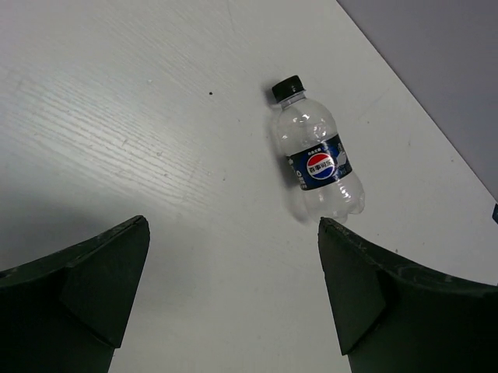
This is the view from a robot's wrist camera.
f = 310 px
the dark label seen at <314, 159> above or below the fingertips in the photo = Above
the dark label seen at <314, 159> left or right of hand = Right
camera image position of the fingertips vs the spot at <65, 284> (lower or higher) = Higher
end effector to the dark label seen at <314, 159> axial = 12.8 centimetres
